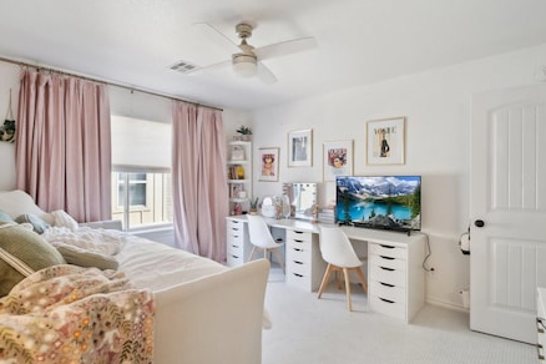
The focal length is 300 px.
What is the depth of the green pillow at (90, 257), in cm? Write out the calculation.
Edge pixels: (56, 249), (118, 265)
Physical size ≈ 32.9 cm
Apparent size = √((118 - 56)² + (265 - 249)²) = 64 px
Distance = focal length × physical size / apparent size = 300 × 32.9 / 64 = 154.2 cm
